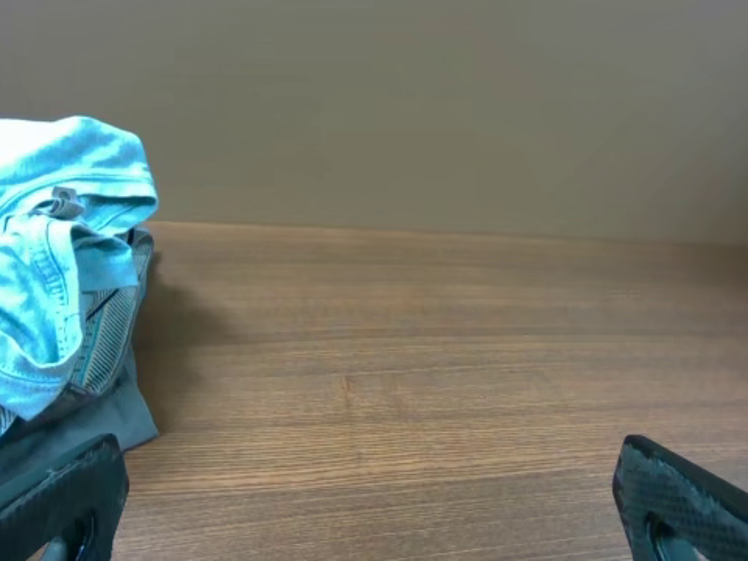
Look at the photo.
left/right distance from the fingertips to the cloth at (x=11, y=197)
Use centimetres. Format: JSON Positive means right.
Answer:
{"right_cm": -21.1}
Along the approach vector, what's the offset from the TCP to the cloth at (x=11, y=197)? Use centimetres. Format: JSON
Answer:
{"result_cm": 21.2}
